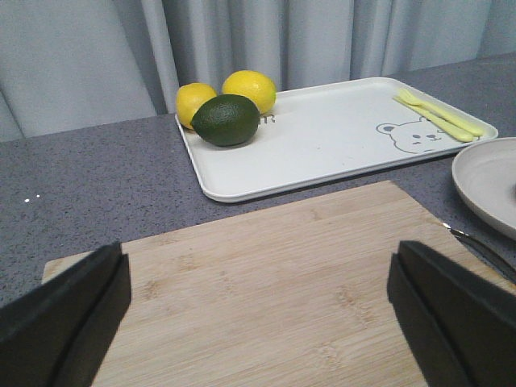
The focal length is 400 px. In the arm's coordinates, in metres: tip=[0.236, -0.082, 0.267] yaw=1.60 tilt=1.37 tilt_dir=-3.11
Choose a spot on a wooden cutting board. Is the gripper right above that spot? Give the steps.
Wooden cutting board: at (268, 297)
Spot straight below the gripper: below the picture
Error right in the picture ≈ 0.011 m
Error up in the picture ≈ 0.113 m
Picture right, in the arm's axes = (cos(yaw), sin(yaw)) = (cos(1.60), sin(1.60)) = (-0.029, 1.000)
Picture up, in the arm's axes = (-sin(yaw), cos(yaw)) = (-1.000, -0.029)
Move = error right × picture right + error up × picture up = 0.011 × (-0.029, 1.000) + 0.113 × (-1.000, -0.029) = (-0.113, 0.008) m
Goal = tip + move = (0.236, -0.082) + (-0.113, 0.008) = (0.123, -0.074) m
Distance to move = √((-0.113)² + 0.008²) = 0.113 m
Lined up (within 0.02 m)? 0.113 ≥ 0.02, so no
